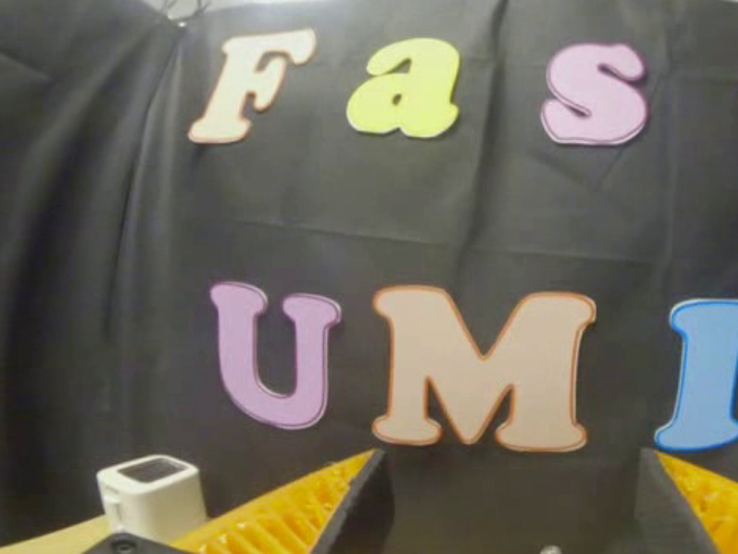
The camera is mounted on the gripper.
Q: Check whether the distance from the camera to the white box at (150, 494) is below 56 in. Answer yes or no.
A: yes
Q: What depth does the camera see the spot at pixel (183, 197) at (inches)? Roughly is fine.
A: 37 in
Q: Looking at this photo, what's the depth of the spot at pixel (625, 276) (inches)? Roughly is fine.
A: 29 in
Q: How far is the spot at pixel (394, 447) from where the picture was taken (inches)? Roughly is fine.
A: 33 in
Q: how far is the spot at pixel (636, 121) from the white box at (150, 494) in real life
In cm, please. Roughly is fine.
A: 117 cm
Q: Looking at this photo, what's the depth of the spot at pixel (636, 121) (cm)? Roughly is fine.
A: 75 cm
